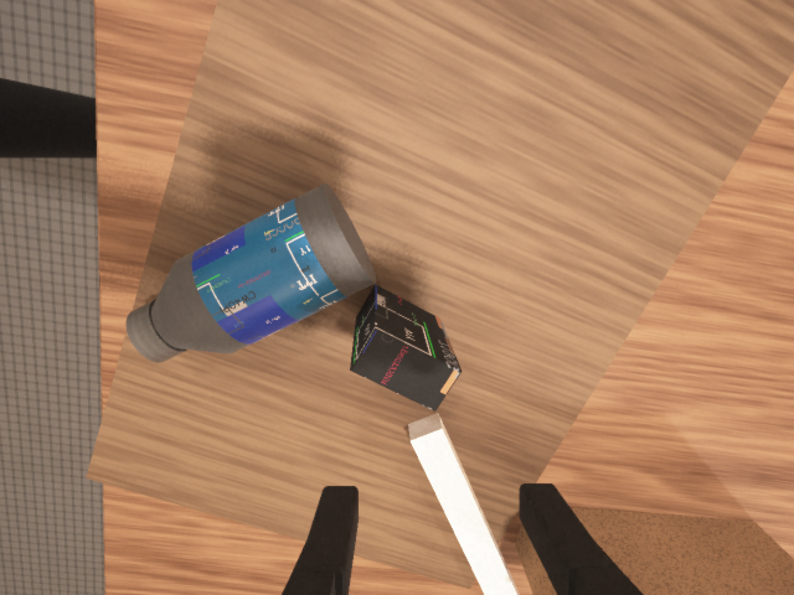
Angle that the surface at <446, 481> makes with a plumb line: 90 degrees
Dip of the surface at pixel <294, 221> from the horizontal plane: 44 degrees
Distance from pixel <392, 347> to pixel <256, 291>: 2.5 in
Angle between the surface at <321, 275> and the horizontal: 16 degrees
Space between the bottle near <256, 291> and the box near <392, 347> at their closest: 0.3 in
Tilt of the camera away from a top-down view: 18 degrees
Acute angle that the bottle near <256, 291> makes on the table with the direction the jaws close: 26 degrees
